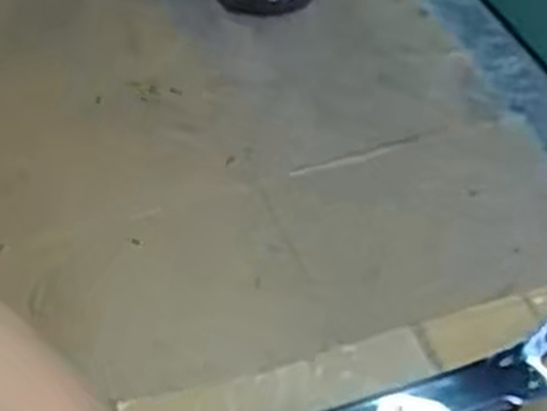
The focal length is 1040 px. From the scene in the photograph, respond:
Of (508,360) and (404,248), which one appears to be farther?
(404,248)

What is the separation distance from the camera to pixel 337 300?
49.9 centimetres

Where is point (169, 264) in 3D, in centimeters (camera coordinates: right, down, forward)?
(-5.3, 3.0, 52.6)

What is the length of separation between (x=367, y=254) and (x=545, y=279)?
0.279ft

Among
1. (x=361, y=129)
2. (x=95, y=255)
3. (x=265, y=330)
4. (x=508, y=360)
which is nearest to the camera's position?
(x=508, y=360)

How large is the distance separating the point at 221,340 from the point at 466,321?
0.114 meters

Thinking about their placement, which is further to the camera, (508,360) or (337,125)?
(337,125)

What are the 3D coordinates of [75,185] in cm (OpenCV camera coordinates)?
(-11.0, -1.1, 57.7)

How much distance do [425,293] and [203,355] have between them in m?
0.108

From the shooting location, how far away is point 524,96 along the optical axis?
0.603 meters

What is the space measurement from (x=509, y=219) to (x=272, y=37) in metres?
0.213

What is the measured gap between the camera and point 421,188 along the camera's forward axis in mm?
554

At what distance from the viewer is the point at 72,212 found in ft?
1.842

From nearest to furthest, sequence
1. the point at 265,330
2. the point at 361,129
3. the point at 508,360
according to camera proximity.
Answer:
the point at 508,360 < the point at 265,330 < the point at 361,129

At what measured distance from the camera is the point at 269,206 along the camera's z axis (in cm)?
55.4

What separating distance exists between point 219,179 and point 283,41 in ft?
0.434

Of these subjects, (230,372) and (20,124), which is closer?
(230,372)

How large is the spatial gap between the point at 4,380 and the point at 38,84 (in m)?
0.349

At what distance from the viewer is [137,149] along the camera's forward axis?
594 mm

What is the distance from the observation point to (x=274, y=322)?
491 mm

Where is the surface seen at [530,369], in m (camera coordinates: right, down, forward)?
(0.106, 0.068, 0.434)

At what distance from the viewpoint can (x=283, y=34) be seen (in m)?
0.668

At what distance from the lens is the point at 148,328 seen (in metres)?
0.500
